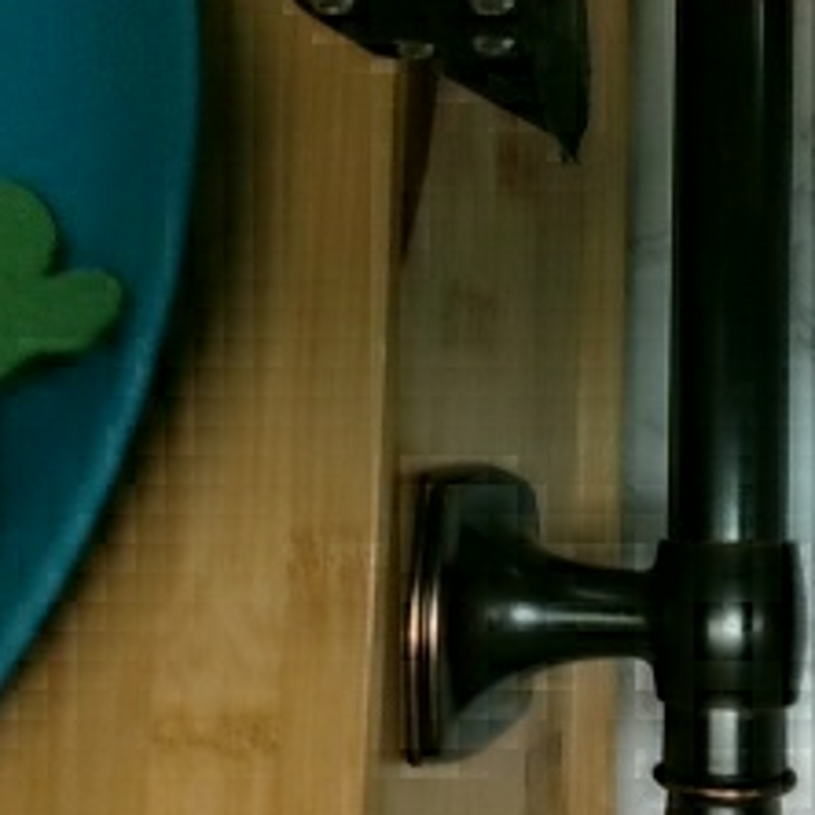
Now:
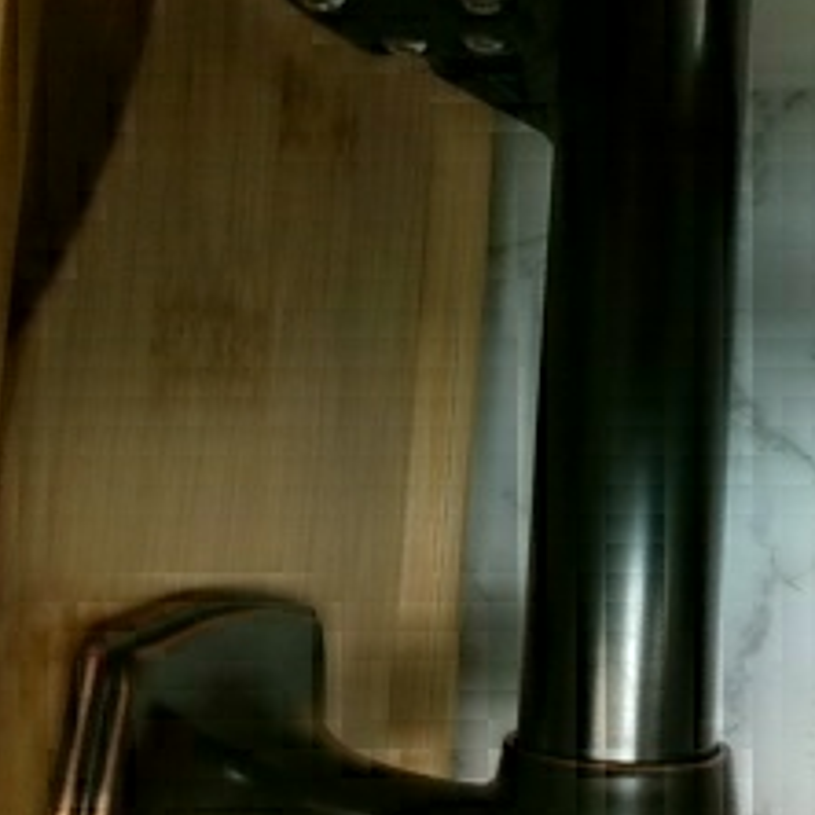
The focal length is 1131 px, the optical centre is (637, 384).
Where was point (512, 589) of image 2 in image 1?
[656, 485]
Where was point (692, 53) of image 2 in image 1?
[751, 115]
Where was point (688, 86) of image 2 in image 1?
[749, 136]
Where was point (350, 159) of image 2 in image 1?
[536, 190]
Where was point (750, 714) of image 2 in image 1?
out of view
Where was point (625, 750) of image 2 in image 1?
[732, 537]
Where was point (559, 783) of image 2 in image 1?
[692, 556]
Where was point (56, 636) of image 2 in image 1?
[407, 480]
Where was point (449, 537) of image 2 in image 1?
[612, 450]
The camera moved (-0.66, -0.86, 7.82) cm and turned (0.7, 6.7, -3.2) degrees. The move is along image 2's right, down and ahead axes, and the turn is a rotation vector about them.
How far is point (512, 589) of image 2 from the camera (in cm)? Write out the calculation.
Match in image 1: (656, 485)
Lens distortion: small
Without the rotation = (656, 485) rotated by (-0.7, -6.7, 3.2) degrees = (517, 497)
Disparity in y = 497 - 589 = -92 px
Pixels from centre = 497 - 384 = 113 px
Depth = (focal length × move down - pixels from centre × move ahead) / disparity = (1131 × (-0.86) - 113 × 7.82) / (-92) = (-972.66 - 883.66) / (-92) = -1856.32 / (-92) = 20.2 cm
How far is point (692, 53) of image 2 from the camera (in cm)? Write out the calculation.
Match in image 1: (751, 115)
Lens distortion: small
Without the rotation = (751, 115) rotated by (-0.7, -6.7, 3.2) degrees = (633, 134)
Disparity in y = 134 - 53 = 81 px
Pixels from centre = 134 - 384 = -250 px
Depth = (focal length × move down - pixels from centre × move ahead) / disparity = (1131 × (-0.86) - (-250) × 7.82) / 81 = (-972.66 - (-1955)) / 81 = 982.34 / 81 = 12.1 cm
